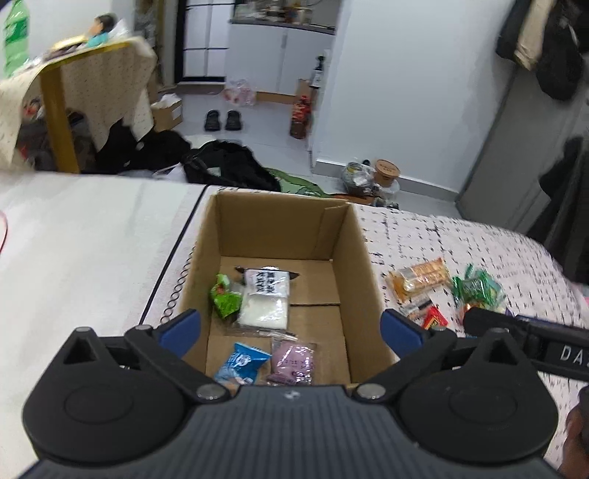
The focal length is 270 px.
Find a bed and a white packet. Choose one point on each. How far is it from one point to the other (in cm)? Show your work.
Bed: pixel (92, 239), depth ≈ 32.5 cm
White packet: pixel (266, 299), depth ≈ 27.3 cm
Offset across the image ≈ 27.4 cm
Depth offset = 32.5 - 27.3 = 5.2 cm
Total distance = √(offset across the image² + depth offset²) = √(27.4² + 5.2²) = 27.9 cm
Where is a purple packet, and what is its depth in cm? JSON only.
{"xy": [292, 361], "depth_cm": 22.8}
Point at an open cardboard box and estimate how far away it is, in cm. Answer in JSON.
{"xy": [362, 258], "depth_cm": 25.3}
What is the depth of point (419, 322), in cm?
30.3
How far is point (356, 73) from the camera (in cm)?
105.5
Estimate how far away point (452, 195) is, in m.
1.43
